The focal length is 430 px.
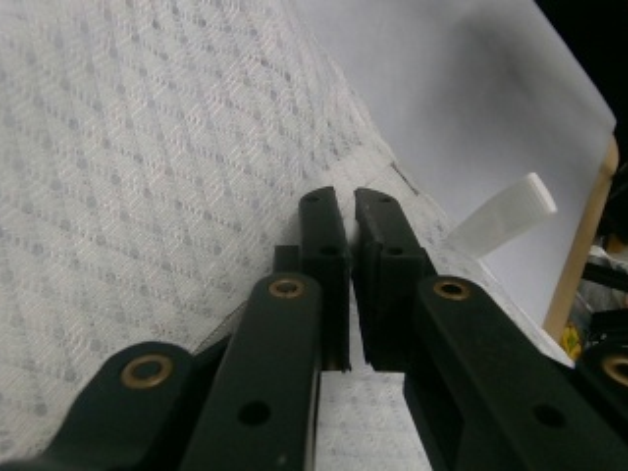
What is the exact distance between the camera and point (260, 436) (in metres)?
0.05

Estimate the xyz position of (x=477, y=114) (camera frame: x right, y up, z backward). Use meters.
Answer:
(0.071, 0.052, -0.182)

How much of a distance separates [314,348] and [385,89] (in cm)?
12.1

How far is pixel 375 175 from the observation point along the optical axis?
140 millimetres

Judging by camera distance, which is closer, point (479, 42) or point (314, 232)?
point (314, 232)

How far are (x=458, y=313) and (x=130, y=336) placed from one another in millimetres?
75

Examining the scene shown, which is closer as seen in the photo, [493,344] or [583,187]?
[493,344]

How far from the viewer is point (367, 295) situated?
9.0 cm

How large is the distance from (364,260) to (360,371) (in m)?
0.03

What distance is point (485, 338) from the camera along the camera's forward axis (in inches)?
2.52

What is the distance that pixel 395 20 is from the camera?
0.564 ft

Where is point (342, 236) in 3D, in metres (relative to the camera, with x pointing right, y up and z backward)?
(0.006, 0.000, -0.090)

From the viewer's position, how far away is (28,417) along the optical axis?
87 mm

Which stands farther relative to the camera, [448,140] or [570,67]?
[570,67]

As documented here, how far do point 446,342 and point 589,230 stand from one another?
0.20m

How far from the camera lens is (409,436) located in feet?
0.40

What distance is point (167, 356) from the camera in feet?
0.21
